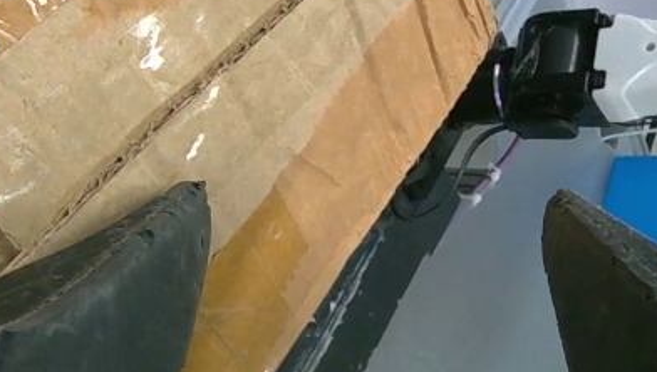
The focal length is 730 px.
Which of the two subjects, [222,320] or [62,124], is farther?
[222,320]

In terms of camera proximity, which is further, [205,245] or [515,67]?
[515,67]

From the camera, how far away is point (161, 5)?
0.148m

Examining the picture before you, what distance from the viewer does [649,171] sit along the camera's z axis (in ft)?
2.778

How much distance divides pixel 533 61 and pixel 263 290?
391mm

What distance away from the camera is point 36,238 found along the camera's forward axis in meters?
0.131

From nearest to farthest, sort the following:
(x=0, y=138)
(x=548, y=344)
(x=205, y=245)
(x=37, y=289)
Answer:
(x=37, y=289)
(x=0, y=138)
(x=205, y=245)
(x=548, y=344)

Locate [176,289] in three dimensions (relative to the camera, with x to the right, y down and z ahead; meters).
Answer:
(-0.027, 0.018, 0.135)

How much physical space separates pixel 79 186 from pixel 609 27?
0.437m

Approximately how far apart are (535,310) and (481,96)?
0.971ft

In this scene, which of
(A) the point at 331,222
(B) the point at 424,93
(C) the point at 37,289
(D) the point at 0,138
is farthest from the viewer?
(B) the point at 424,93

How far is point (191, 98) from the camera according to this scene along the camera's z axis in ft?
0.505

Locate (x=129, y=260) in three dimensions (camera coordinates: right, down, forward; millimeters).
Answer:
(-29, 11, 110)

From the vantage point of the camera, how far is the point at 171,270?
131 mm

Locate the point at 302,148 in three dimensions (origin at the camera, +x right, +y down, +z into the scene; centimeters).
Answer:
(-0.6, -1.0, 17.9)

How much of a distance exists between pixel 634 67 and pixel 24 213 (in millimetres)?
430

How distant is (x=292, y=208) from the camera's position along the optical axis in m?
0.178

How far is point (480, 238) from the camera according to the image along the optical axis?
2.156 ft

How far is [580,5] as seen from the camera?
0.806 metres

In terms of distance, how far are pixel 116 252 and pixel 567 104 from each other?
0.437 metres

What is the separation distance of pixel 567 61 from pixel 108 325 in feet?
1.473

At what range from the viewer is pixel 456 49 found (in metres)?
0.232

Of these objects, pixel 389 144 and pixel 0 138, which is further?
pixel 389 144
